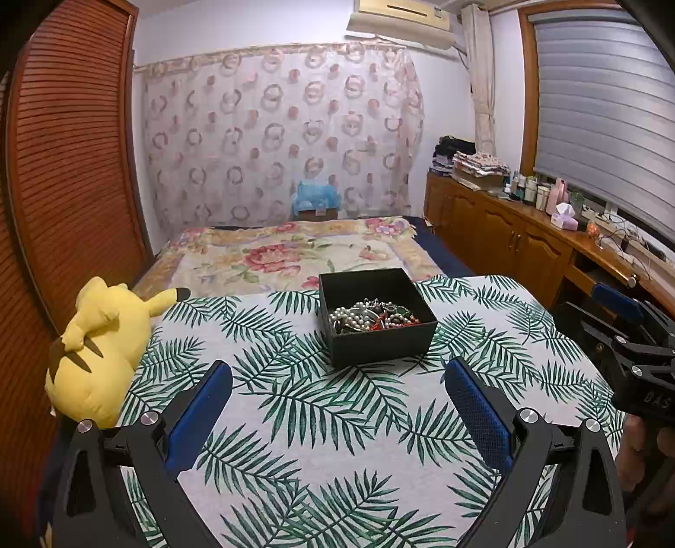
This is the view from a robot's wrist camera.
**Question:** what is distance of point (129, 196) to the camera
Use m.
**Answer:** Roughly 0.939 m.

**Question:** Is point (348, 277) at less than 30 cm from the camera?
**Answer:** no

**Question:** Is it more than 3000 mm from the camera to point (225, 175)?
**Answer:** no

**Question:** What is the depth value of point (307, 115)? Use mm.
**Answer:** Somewhere near 1787 mm.

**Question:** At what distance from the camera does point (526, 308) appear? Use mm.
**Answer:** That's 398 mm.

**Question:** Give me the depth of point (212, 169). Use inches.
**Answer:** Looks like 71.4 in.

